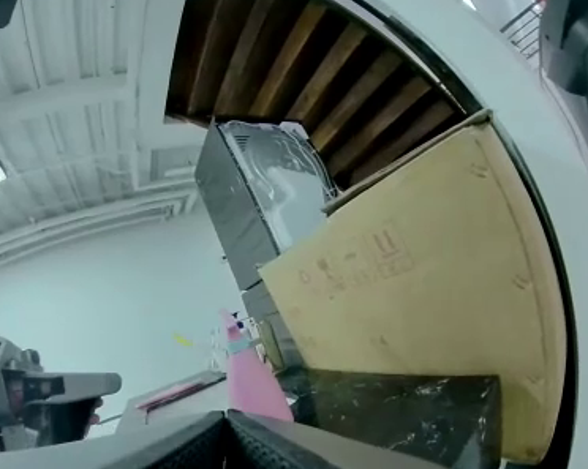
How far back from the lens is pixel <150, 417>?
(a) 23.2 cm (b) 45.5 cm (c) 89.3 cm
b
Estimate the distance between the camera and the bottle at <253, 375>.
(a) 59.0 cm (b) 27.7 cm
b
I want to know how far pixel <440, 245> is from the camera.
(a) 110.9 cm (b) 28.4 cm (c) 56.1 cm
b
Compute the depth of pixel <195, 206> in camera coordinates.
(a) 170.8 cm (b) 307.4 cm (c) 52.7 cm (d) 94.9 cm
b
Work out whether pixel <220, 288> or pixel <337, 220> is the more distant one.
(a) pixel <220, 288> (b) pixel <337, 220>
a
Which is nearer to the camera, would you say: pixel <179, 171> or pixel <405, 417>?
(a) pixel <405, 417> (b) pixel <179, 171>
a
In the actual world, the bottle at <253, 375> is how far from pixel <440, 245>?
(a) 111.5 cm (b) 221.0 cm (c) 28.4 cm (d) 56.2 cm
c
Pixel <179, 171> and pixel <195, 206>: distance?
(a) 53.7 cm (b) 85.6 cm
b
